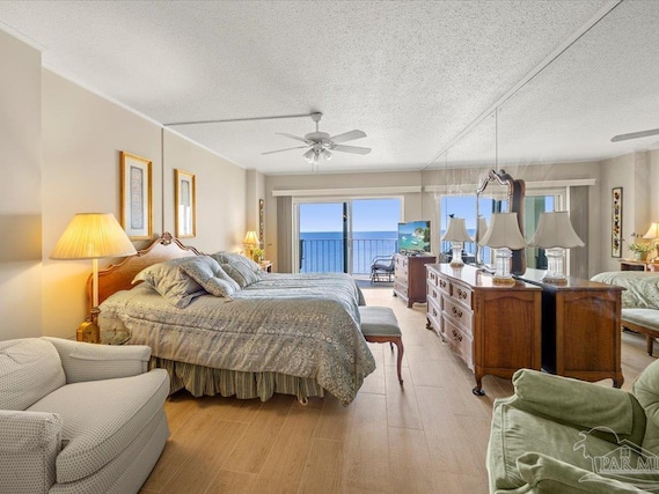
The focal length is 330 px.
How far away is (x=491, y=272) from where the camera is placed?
344 cm

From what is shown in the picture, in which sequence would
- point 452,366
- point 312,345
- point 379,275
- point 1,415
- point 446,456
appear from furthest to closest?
point 379,275
point 452,366
point 312,345
point 446,456
point 1,415

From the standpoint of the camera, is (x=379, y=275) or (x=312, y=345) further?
(x=379, y=275)

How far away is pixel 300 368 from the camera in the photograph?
2.33 meters

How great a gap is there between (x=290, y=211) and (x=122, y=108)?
13.1 feet

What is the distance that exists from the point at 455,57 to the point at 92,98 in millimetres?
2981

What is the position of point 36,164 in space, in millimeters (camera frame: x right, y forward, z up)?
(-2013, 2134, 564)

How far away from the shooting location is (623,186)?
2128mm

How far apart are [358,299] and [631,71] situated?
2882 mm

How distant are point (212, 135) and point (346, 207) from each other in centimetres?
340

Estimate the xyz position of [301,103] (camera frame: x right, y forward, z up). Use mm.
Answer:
(-276, 3129, 1385)

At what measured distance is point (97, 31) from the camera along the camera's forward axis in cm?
196

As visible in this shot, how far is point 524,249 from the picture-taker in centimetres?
297

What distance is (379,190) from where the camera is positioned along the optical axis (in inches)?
262

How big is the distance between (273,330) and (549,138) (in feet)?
9.36

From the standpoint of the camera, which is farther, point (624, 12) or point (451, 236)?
point (451, 236)

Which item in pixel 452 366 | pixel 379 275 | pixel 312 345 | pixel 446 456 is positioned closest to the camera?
pixel 446 456

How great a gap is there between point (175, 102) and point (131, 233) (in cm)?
136

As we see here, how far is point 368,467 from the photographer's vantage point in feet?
5.89

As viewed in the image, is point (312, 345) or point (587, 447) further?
point (312, 345)

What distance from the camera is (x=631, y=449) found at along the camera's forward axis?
1320mm

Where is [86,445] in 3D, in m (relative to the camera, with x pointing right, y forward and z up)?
(-0.99, 1.27, -0.81)

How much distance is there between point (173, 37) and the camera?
203 cm
